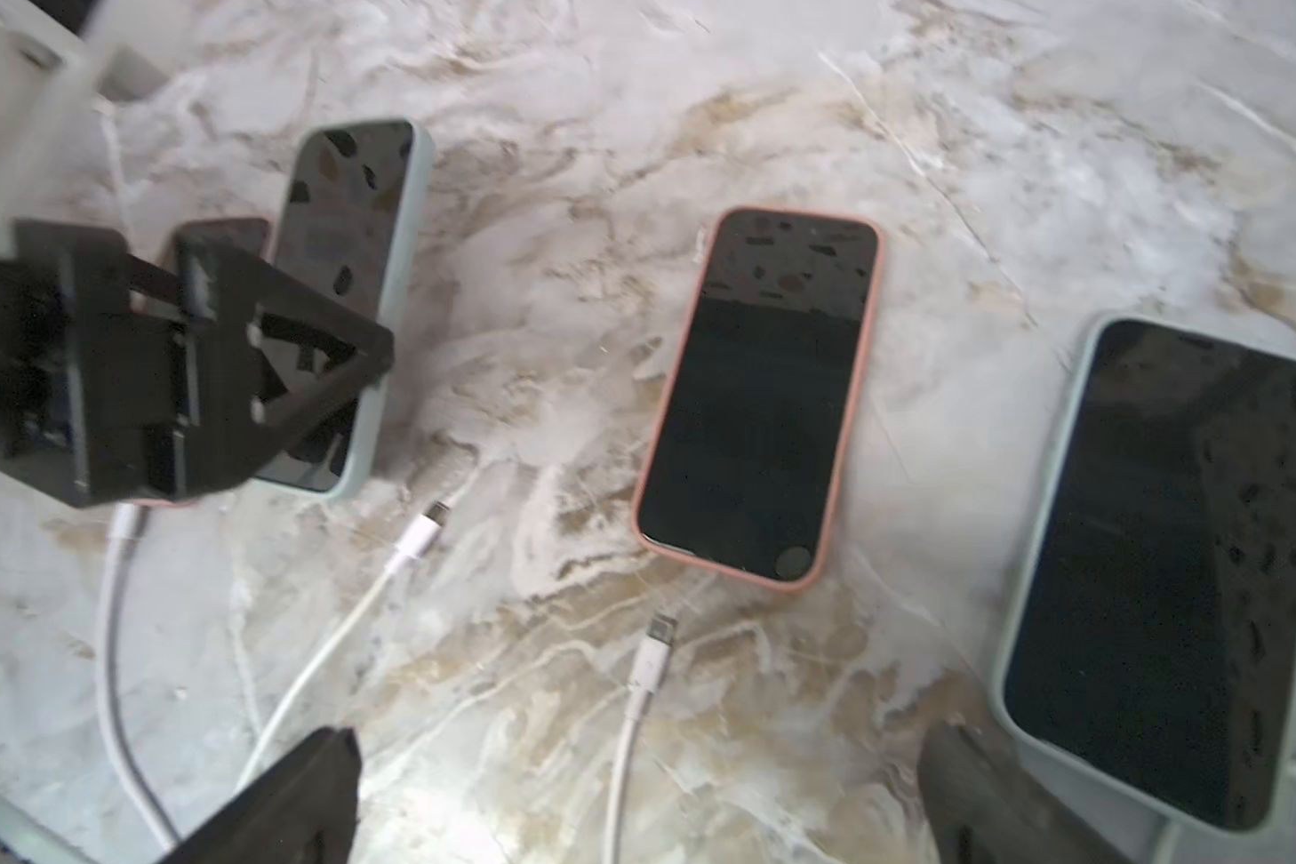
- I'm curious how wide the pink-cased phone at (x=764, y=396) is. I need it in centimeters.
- About 7.3 cm
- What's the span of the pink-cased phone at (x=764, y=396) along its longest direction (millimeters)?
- About 147 mm
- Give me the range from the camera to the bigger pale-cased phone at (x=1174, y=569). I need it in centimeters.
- About 19.1 cm
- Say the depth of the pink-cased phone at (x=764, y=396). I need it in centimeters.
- About 23.9 cm
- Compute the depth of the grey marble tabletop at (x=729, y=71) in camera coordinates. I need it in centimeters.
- About 31.1 cm
